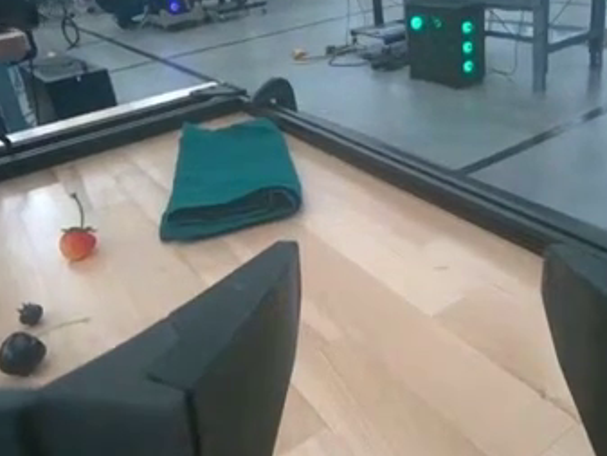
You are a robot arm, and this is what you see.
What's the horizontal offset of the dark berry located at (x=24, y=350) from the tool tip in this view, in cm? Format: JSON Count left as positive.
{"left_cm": 22.0}
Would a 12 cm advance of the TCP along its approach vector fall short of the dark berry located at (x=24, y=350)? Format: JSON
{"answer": true}
